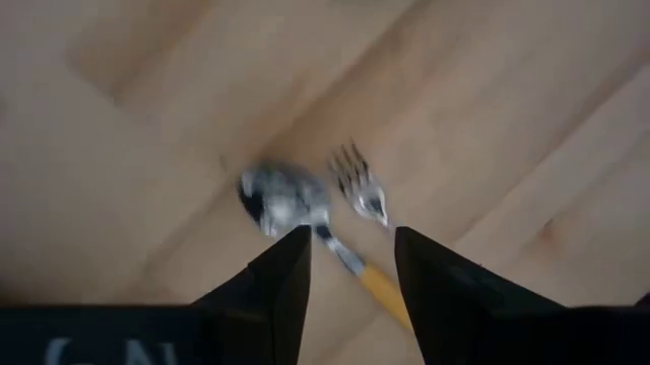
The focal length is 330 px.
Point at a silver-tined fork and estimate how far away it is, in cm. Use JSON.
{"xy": [362, 185], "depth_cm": 19.8}
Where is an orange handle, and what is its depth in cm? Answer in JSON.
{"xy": [385, 291], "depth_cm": 22.4}
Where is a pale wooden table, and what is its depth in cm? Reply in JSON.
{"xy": [152, 121], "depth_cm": 15.9}
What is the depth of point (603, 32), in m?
0.21
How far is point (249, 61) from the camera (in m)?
0.16
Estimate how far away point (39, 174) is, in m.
0.15
